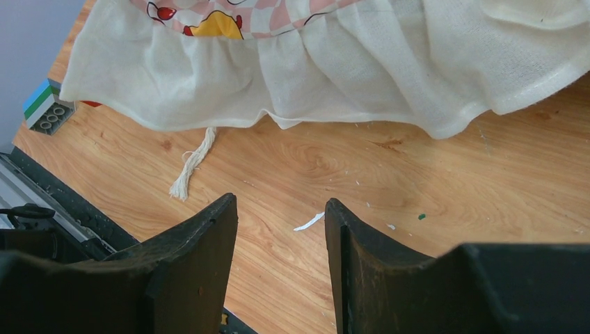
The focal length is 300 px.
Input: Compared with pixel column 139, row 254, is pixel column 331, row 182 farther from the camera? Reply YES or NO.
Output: YES
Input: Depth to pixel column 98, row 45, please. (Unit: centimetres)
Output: From the viewpoint of this photo, pixel column 98, row 45 is 20.6 cm away.
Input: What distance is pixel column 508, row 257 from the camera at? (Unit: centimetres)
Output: From the lens, pixel column 508, row 257 is about 3.3 cm away.
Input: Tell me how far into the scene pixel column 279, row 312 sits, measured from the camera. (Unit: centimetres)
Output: In this image, the depth of pixel column 279, row 312 is roughly 26.5 cm.
